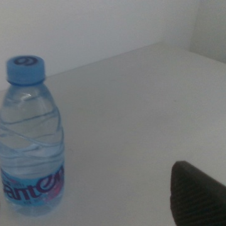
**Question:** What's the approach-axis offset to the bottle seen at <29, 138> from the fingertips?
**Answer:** 113 millimeters ahead.

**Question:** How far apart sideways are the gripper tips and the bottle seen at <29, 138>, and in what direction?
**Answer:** It comes to 42 millimeters left.

